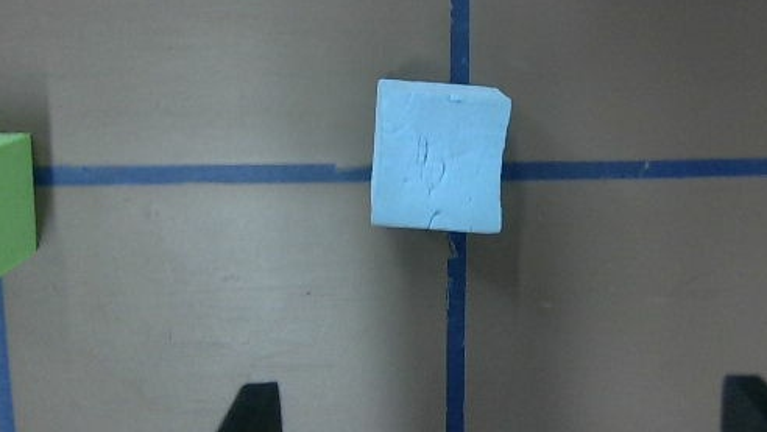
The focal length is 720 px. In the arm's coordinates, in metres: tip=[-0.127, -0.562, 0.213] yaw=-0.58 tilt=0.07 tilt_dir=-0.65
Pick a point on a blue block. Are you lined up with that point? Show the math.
Blue block: at (438, 131)
Going straight down, the gripper lands at: (444, 221)
Offset right in the image ≈ -0.002 m
Offset up in the image ≈ 0.039 m
Image right, in the arm's axes = (cos(yaw), sin(yaw)) = (cos(-0.58), sin(-0.58)) = (0.836, -0.548)
Image up, in the arm's axes = (-sin(yaw), cos(yaw)) = (0.548, 0.836)
Move = offset right × image right + offset up × image up = -0.002 × (0.836, -0.548) + 0.039 × (0.548, 0.836) = (0.020, 0.034) m
Goal = tip + move = (-0.127, -0.562) + (0.020, 0.034) = (-0.107, -0.528) m
Length of the move = √(0.020² + 0.034²) = 0.039 m
Lined up (within 0.02 m)? 0.039 ≥ 0.02, so no
